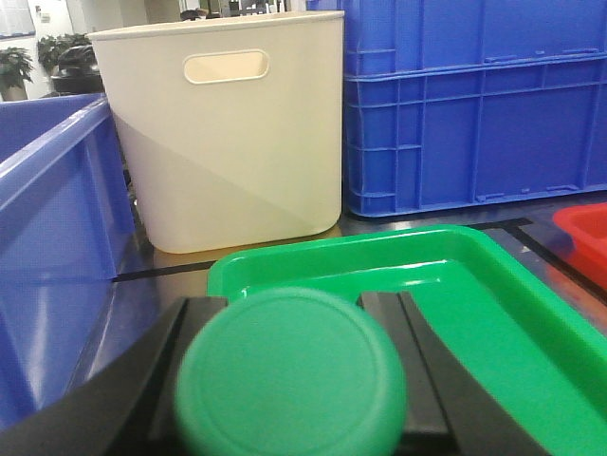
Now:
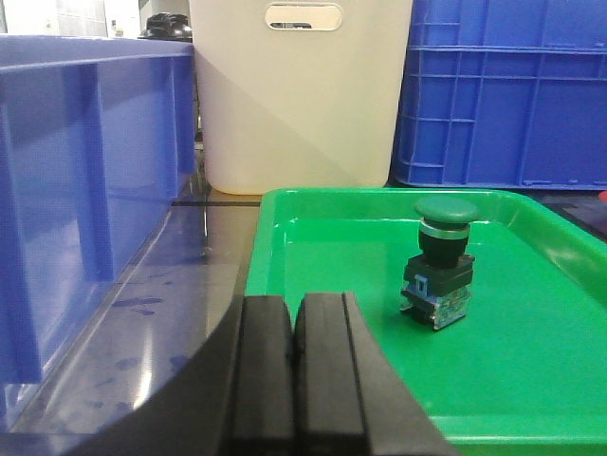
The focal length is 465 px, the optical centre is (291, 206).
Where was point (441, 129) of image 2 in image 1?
[389, 158]
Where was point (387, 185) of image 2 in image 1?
[341, 220]
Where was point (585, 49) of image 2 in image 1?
[527, 60]
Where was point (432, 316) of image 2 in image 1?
hidden
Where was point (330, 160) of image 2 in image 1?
[277, 207]
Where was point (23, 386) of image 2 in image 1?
out of view
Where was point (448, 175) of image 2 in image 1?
[401, 201]
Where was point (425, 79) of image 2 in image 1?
[365, 110]
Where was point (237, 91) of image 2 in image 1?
[166, 152]
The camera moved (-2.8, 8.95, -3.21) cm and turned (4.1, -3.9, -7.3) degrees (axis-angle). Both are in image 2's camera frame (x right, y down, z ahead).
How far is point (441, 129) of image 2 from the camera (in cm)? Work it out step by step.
Same point in image 1: (389, 158)
Lens distortion: small
Without the rotation = (389, 158) rotated by (-4.1, 3.9, 7.3) degrees = (425, 206)
Parallax in y = 206 - 129 = 77 px
Pixels from centre = 206 - 206 = 0 px
Depth = (focal length · move down - pixels from centre · move ahead) / parallax = (465 · 8.95 - 0 · (-3.21)) / 77 = (4161.75 - 0) / 77 = 4161.75 / 77 = 54.0 cm
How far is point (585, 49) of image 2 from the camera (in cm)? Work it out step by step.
Same point in image 1: (527, 60)
Lens distortion: small
Without the rotation = (527, 60) rotated by (-4.1, 3.9, 7.3) degrees = (579, 124)
Parallax in y = 124 - 49 = 75 px
Pixels from centre = 124 - 206 = -82 px
Depth = (focal length · move down - pixels from centre · move ahead) / parallax = (465 · 8.95 - (-82) · (-3.21)) / 75 = (4161.75 - 263.22) / 75 = 3898.53 / 75 = 52.0 cm
